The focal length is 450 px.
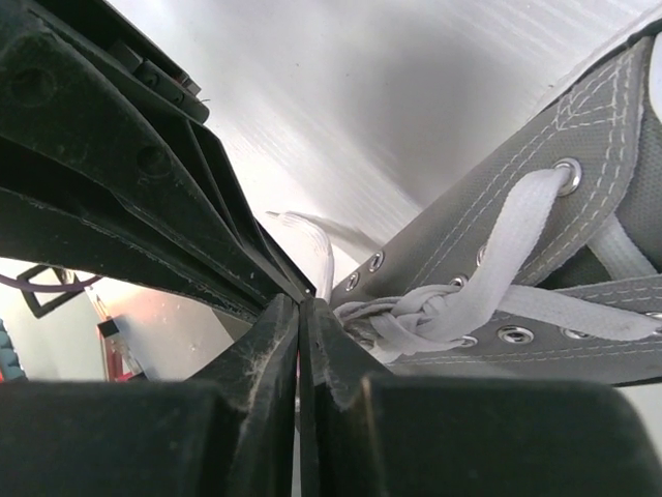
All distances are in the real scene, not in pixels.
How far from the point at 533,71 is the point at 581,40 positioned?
1.6 cm

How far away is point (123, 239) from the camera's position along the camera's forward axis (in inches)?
4.68

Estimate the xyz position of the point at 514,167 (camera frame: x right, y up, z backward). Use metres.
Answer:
(0.051, 0.022, -0.126)

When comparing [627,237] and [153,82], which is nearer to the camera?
[627,237]

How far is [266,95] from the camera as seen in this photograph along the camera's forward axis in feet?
0.851

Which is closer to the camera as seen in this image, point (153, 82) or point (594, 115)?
point (594, 115)

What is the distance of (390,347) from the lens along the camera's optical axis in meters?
0.146

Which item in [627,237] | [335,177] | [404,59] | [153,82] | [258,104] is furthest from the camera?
[258,104]

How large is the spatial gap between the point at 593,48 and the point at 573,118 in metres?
0.044

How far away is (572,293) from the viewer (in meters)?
0.114

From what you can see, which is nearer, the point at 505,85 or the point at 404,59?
the point at 505,85

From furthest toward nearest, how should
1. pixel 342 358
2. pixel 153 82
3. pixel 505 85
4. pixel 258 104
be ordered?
1. pixel 258 104
2. pixel 505 85
3. pixel 153 82
4. pixel 342 358

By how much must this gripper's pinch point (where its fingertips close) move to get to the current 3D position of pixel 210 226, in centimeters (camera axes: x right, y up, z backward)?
(-2.4, 2.4, 2.1)

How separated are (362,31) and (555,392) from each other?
0.634 ft

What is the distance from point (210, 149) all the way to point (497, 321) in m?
0.115

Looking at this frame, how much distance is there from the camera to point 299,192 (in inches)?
10.43

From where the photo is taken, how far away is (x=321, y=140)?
23.8cm

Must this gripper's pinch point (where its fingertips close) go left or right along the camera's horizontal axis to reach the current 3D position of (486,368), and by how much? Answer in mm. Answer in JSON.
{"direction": "right", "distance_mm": 62}

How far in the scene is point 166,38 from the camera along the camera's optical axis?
0.324 m

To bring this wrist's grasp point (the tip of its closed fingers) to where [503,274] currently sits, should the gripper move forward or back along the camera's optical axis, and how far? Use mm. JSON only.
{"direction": "back", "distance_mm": 32}

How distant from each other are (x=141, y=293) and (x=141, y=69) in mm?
529

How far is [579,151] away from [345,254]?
0.505 feet

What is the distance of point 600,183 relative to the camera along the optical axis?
105mm

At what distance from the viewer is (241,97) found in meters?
0.279

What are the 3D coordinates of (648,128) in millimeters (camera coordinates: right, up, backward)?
(69, 26, -99)

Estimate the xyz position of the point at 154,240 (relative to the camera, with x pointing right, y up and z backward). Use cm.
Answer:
(-5.1, 0.2, -12.5)

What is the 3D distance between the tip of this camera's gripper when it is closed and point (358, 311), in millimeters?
21
